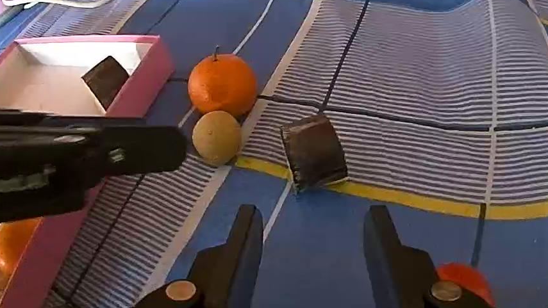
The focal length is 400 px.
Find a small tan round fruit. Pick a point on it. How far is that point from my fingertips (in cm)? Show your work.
Where the fingertips would meet: pixel (315, 218), depth ≈ 12.9 cm
Small tan round fruit: pixel (216, 136), depth ≈ 19.3 cm
Ahead = object depth - fingertip depth = 19.3 - 12.9 = 6.4 cm
Right of the fingertips ≈ -4.9 cm
Down from the fingertips ≈ -2.3 cm
Straight-line distance = sqrt(ahead^2 + right^2 + down^2) = sqrt(6.4^2 + (-4.9)^2 + (-2.3)^2) = 8.4 cm
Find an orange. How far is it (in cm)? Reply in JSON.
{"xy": [221, 84], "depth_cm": 20.6}
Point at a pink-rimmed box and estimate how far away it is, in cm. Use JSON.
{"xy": [157, 73], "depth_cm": 24.4}
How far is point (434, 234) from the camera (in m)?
0.158
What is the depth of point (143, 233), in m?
0.175
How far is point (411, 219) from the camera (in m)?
0.165
